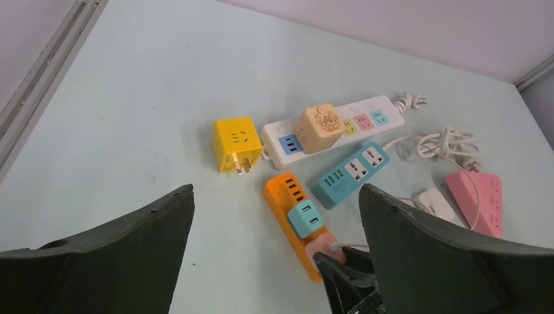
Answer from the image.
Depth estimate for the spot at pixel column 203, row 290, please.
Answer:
Around 35.1 centimeters.
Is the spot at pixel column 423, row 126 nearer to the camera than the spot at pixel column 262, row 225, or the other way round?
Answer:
I'd say the spot at pixel column 262, row 225.
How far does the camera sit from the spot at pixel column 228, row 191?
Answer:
I'd estimate 42.6 centimeters.
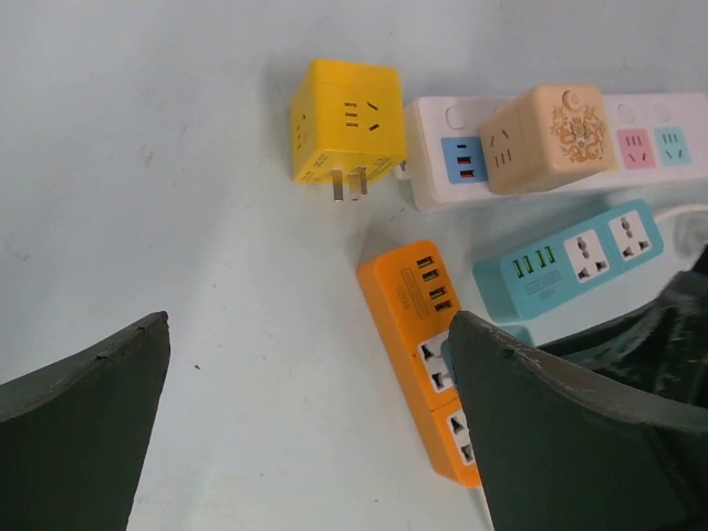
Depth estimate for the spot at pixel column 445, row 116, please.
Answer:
Around 34.2 centimeters.
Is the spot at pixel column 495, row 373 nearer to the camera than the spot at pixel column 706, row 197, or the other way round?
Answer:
I'd say the spot at pixel column 495, row 373.
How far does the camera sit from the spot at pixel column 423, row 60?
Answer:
I'd estimate 38.1 centimeters.
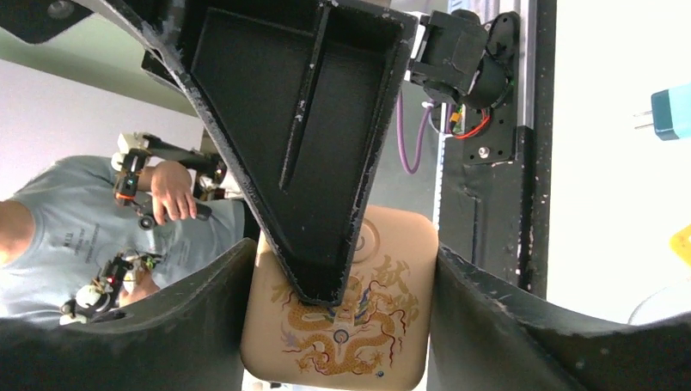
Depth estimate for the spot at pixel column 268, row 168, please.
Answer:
Around 9.9 centimeters.
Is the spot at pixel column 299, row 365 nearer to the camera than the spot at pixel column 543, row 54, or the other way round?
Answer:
I'd say the spot at pixel column 299, row 365.
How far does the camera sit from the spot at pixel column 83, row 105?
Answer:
I'd estimate 164.1 centimeters.
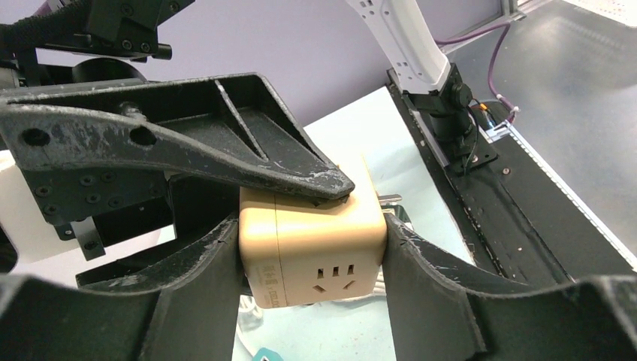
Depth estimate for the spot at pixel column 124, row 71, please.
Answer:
Around 21.1 centimeters.
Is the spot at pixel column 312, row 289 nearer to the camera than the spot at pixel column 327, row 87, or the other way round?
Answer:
I'd say the spot at pixel column 312, row 289.
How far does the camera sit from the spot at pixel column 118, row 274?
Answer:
I'd estimate 14.8 centimeters.
